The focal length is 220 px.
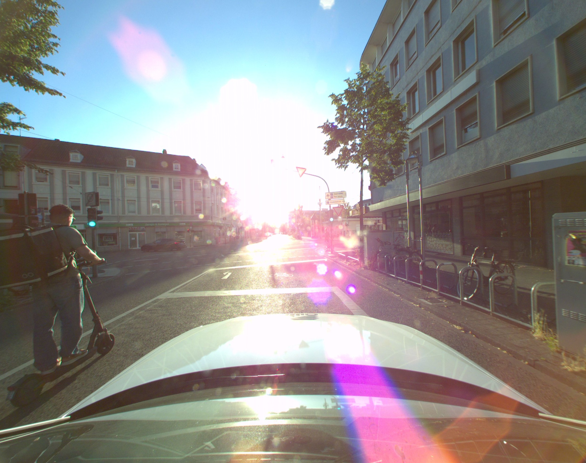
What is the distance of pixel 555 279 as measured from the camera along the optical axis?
2.63 meters

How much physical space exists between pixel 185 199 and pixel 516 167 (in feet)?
120

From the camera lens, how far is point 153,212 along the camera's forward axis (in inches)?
1276

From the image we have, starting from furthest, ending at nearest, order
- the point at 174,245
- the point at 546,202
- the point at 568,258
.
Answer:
1. the point at 174,245
2. the point at 546,202
3. the point at 568,258

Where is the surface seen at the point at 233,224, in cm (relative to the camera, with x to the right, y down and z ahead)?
(-1540, -135, 5349)

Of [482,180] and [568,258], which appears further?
[482,180]

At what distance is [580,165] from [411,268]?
4853 mm

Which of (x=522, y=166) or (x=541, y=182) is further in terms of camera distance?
(x=541, y=182)

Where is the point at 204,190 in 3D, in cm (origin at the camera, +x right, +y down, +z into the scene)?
(-1505, -632, 3553)

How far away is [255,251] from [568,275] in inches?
719

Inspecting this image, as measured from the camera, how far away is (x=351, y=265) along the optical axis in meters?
9.62

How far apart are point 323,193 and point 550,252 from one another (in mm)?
13369

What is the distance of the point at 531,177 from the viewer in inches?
250

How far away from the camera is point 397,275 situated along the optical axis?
666 centimetres

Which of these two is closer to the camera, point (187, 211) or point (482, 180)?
point (482, 180)

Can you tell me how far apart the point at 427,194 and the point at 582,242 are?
25.5 ft

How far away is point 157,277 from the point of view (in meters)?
8.62

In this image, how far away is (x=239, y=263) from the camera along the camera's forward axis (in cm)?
1164

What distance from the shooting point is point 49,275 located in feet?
6.99

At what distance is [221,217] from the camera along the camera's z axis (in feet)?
140

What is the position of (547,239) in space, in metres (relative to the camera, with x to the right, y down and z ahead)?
(3.03, 0.11, 2.65)

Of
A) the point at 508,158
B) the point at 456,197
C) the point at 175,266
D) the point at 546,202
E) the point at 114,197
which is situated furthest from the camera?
the point at 114,197

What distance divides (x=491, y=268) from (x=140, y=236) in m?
38.0
